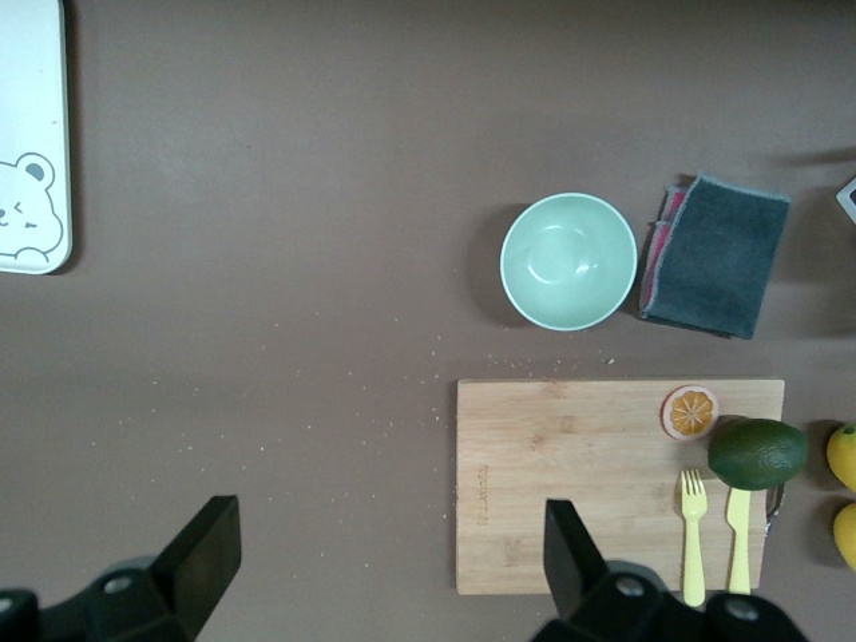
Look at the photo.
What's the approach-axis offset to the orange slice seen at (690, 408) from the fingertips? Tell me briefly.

0.341 meters in the pointing direction.

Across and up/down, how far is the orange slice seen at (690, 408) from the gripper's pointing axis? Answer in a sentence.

It's 0.272 meters right and 0.066 meters down in the gripper's frame.

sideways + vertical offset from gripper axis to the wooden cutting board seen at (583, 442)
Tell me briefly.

It's 0.168 meters right and 0.101 meters down.

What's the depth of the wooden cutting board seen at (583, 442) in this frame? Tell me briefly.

0.521 meters, roughly.

